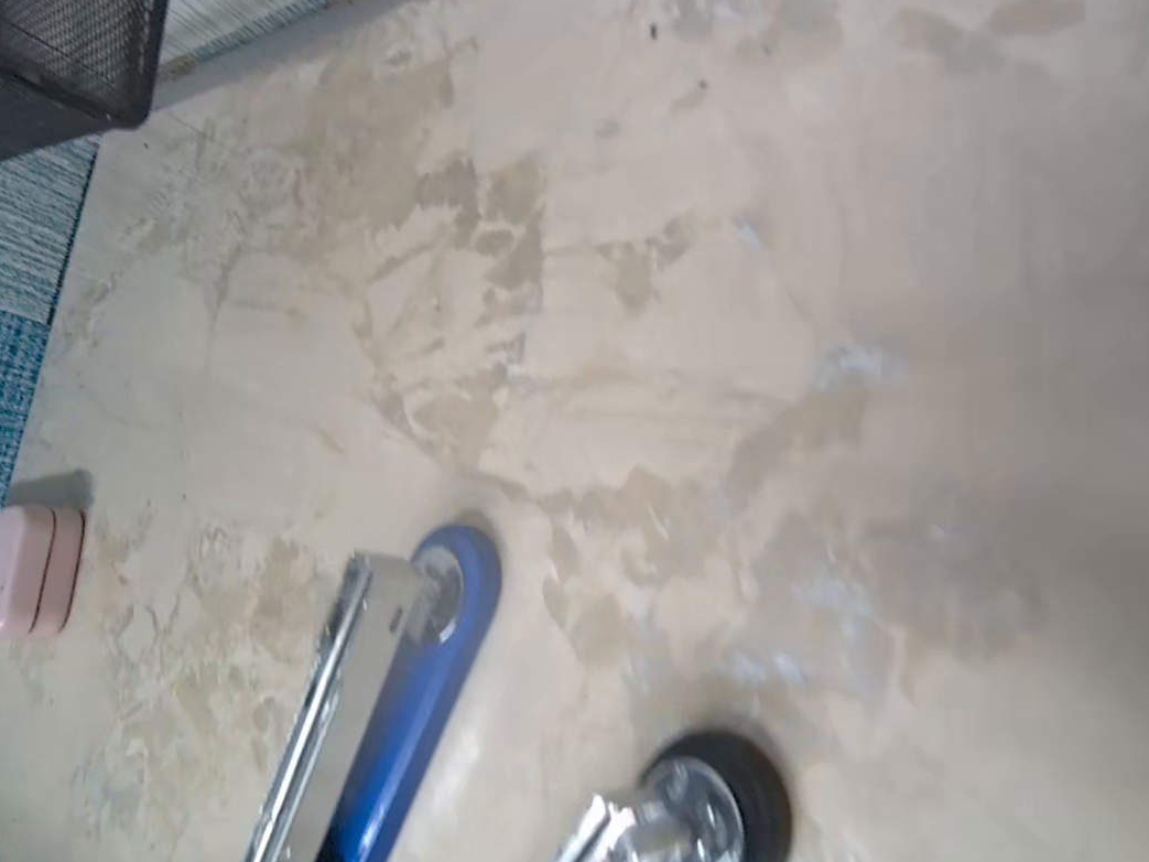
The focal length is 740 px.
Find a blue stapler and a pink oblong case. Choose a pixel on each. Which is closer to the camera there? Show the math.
Blue stapler: at (396, 709), depth: about 22.6 cm
Pink oblong case: at (3, 574), depth: about 39.3 cm
Compare the depths: 22.6 < 39.3
Closer to the camera: blue stapler
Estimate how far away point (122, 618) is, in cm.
37.0
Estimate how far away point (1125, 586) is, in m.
0.135
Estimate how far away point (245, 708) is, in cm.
29.3
